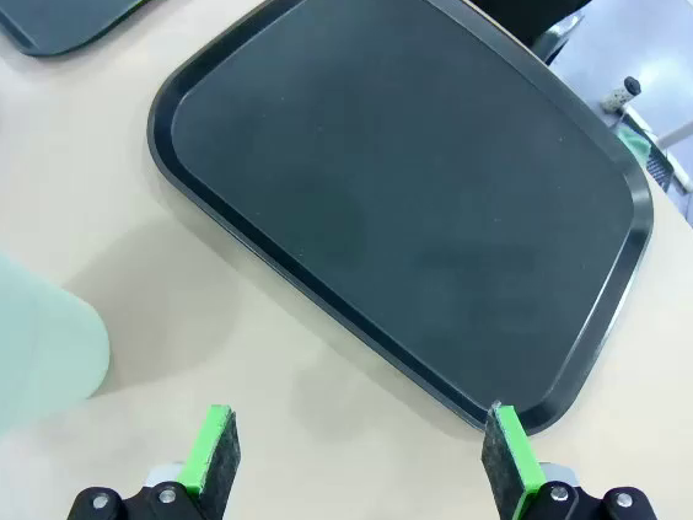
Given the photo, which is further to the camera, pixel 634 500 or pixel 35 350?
pixel 35 350

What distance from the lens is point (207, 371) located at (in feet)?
0.797

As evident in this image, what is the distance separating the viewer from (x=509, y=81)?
12.55 inches

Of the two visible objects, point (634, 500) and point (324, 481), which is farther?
point (324, 481)

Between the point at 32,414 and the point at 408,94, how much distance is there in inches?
11.73

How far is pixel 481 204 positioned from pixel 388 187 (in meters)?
0.066

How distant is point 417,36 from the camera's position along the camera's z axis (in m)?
0.312

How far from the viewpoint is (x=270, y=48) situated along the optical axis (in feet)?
0.946

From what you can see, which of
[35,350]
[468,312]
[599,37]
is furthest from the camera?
[599,37]

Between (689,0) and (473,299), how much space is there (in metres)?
3.156

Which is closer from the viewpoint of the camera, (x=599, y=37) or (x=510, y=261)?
(x=510, y=261)

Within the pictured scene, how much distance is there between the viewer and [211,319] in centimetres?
25.0

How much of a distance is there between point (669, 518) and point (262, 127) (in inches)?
18.46

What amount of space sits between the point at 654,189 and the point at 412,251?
0.254m

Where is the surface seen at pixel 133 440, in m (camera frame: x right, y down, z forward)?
(-0.128, 0.105, 0.226)

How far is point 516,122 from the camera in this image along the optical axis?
0.311 metres

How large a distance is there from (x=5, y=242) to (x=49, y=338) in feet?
0.452

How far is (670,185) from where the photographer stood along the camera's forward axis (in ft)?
4.751

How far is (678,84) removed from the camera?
161.1 centimetres

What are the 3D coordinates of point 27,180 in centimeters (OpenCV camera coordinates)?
(-21.8, -5.7, 24.4)

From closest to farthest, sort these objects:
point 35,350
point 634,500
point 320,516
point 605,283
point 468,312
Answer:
point 634,500 → point 35,350 → point 320,516 → point 468,312 → point 605,283

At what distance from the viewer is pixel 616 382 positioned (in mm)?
287

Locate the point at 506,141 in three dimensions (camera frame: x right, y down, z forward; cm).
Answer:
(11.8, -8.9, 30.6)
